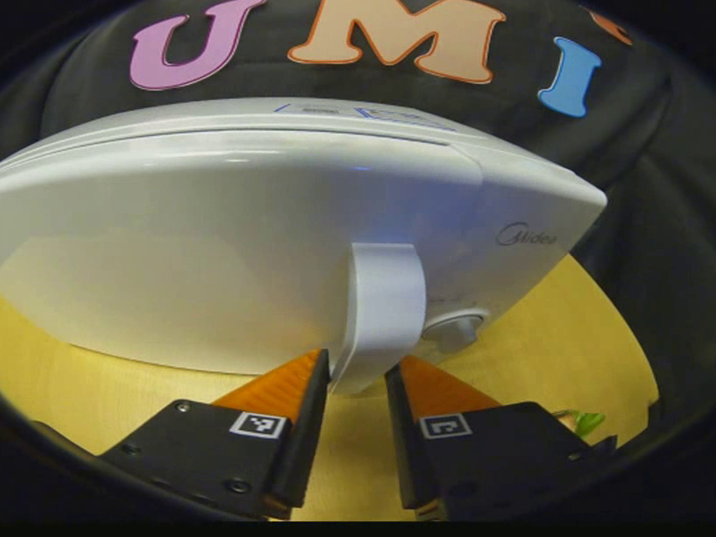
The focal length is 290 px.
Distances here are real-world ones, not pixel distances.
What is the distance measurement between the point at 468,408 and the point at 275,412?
0.230 feet

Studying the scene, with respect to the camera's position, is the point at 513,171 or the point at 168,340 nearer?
the point at 513,171

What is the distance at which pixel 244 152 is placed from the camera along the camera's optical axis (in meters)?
0.07

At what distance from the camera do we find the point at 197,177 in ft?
0.22

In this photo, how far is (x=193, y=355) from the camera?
6.32 inches

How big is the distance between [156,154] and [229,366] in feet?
0.54

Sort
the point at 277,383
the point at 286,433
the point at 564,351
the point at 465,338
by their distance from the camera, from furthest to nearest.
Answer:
the point at 564,351
the point at 465,338
the point at 277,383
the point at 286,433

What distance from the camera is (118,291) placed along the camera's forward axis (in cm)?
10.6

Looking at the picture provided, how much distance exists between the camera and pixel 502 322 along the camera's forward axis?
30.7cm

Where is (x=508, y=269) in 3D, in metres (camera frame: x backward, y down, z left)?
(-0.118, 0.002, -0.069)

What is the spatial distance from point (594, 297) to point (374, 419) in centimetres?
43.0

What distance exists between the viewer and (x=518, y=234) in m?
0.10

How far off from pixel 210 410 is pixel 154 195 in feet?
0.27

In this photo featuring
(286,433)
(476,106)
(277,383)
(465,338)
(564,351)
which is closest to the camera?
(286,433)

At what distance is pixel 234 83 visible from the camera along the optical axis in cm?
35.8

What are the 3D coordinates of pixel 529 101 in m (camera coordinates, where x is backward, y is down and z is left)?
(-0.392, -0.369, -0.342)

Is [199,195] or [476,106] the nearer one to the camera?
[199,195]

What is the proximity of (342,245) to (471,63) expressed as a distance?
1.695ft

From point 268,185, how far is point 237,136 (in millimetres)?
23

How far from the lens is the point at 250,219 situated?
82 mm

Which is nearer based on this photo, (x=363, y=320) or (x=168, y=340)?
(x=363, y=320)

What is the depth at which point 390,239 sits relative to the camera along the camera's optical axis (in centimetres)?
9.4

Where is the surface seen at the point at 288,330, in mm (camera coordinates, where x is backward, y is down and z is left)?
(-137, 36, 35)
